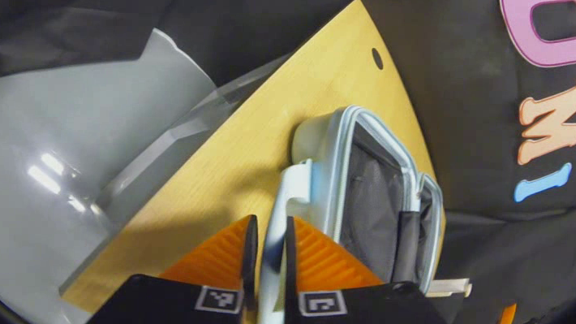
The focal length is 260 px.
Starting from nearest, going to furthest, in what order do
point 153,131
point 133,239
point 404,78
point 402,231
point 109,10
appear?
1. point 133,239
2. point 402,231
3. point 109,10
4. point 404,78
5. point 153,131

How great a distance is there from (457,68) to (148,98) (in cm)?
94.7

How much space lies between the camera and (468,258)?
884 mm

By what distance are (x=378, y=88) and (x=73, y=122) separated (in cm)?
82.7

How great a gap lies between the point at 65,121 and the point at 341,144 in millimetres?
790

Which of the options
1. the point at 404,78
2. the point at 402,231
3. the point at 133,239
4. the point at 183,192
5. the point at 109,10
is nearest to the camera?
the point at 133,239

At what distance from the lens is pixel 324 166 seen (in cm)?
18.0

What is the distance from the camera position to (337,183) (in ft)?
0.571

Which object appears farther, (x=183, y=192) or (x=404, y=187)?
(x=404, y=187)

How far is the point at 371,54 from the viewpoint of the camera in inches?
18.91

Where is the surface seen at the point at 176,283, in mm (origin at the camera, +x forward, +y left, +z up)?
(75, 37, -50)

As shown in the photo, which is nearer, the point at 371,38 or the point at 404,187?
the point at 404,187

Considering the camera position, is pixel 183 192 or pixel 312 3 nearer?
pixel 183 192

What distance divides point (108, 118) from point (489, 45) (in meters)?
1.090

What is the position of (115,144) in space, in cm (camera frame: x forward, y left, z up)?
(67.6, 53.1, 3.5)

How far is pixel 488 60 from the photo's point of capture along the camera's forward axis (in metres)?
0.453

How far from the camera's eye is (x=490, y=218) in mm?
940

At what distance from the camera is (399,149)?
0.280 m

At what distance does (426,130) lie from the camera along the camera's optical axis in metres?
0.747

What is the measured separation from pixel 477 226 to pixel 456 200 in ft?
0.795

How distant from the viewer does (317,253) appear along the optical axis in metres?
0.112

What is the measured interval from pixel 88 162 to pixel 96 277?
0.702 metres

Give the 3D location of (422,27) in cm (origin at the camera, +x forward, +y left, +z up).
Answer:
(48.4, -33.2, 35.0)
